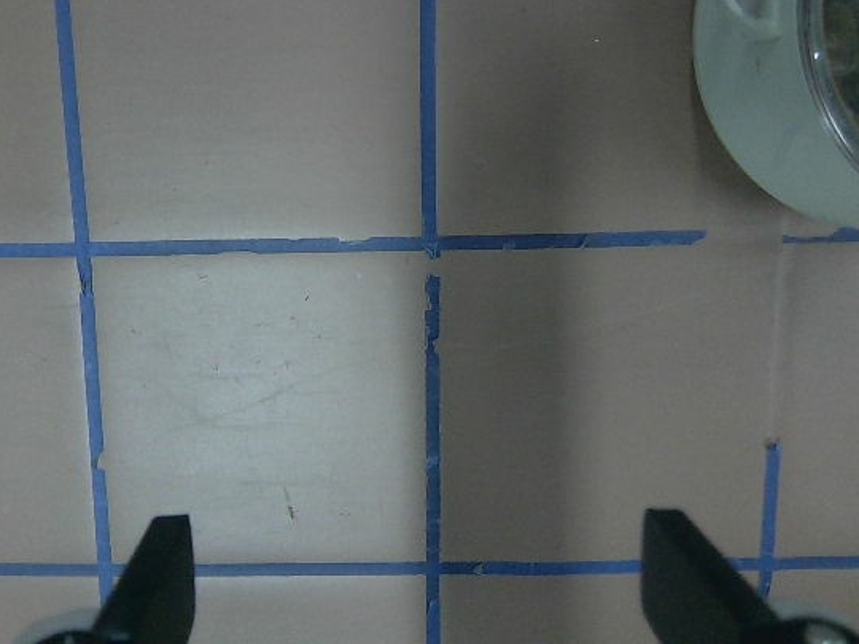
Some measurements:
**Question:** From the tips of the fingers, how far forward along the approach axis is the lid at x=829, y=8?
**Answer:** The lid at x=829, y=8: 22.6 cm.

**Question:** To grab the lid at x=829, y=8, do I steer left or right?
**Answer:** Right!

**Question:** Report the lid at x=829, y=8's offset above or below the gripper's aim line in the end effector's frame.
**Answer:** Shift 16.1 cm up.

